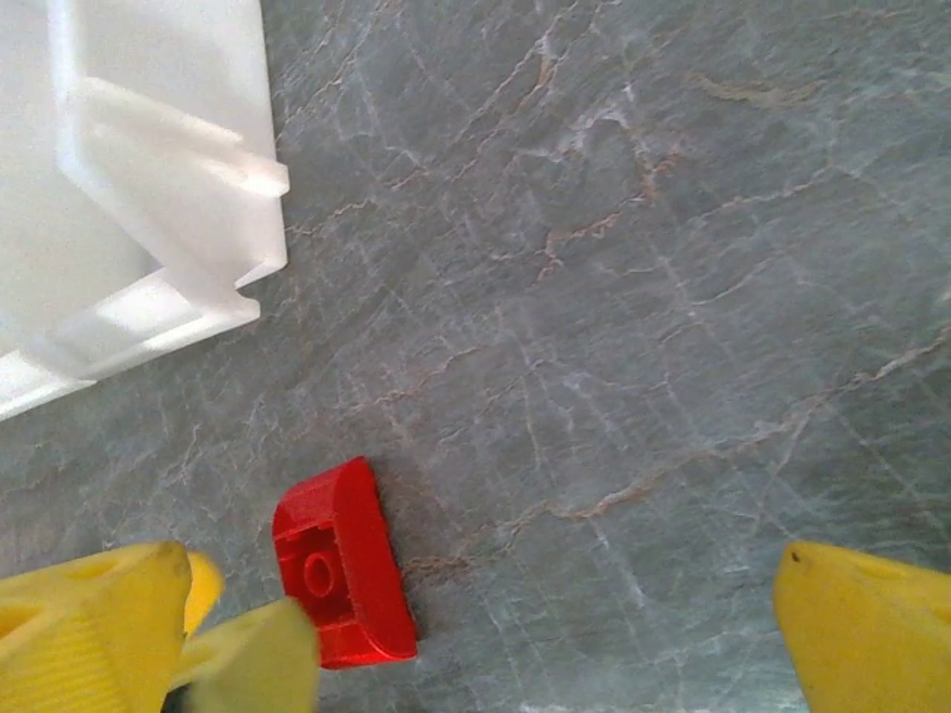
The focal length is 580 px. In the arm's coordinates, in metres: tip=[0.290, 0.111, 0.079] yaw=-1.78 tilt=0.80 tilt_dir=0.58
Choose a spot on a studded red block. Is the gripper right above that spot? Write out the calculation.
Studded red block: pixel (329, 531)
Going straight down, the gripper lands at: (634, 506)
Offset right in the image ~ -0.090 m
Offset up in the image ~ -0.014 m
Image right, in the arm's axes = (cos(yaw), sin(yaw)) = (cos(-1.78), sin(-1.78)) = (-0.208, -0.978)
Image up, in the arm's axes = (-sin(yaw), cos(yaw)) = (0.978, -0.208)
Move = offset right * image right + offset up * image up = -0.090 * (-0.208, -0.978) + (-0.014) * (0.978, -0.208) = (0.005, 0.091) m
New position = tip + move = (0.290, 0.111) + (0.005, 0.091) = (0.295, 0.202) m
Length of the move = sqrt(0.005**2 + 0.091**2) = 0.091 m
Lined up (within 0.02 m)? 0.091 >= 0.02, so no
